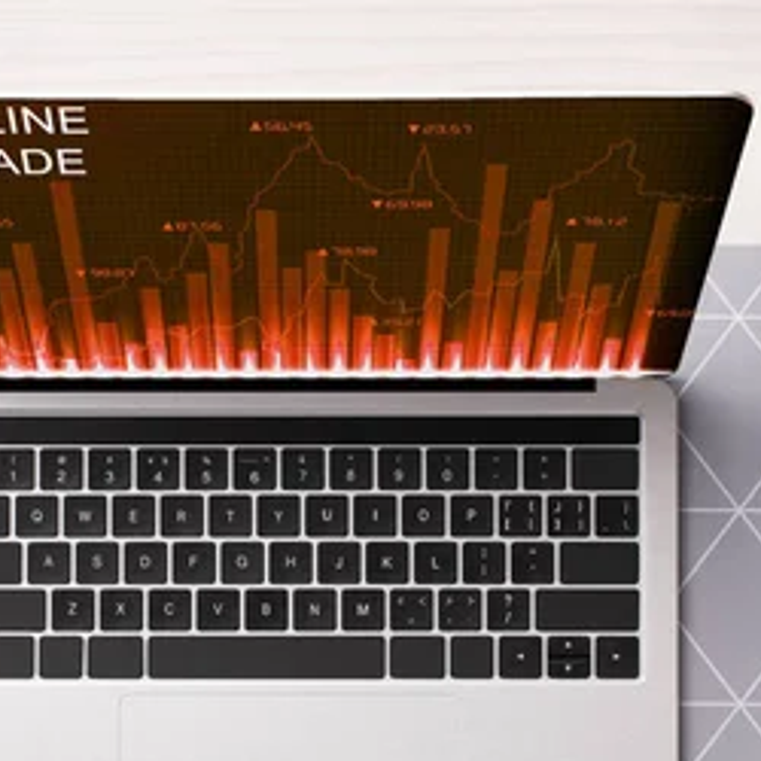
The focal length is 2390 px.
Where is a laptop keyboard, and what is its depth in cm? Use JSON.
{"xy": [287, 546], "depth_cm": 93.7}
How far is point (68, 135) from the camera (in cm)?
81.1
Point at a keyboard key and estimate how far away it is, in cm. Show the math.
Location: (269, 659)
Edge pixels: (147, 659), (385, 659)
Span in the image = 385 − 147 = 238 px
Real span ≈ 9.3 cm
Depth = focal length × real span ÷ span in the image = 2390 × 9.3 ÷ 238 = 93.4 cm
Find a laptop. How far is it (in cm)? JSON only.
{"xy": [287, 491], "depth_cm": 94.0}
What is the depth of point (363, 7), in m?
0.968
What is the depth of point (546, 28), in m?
0.968
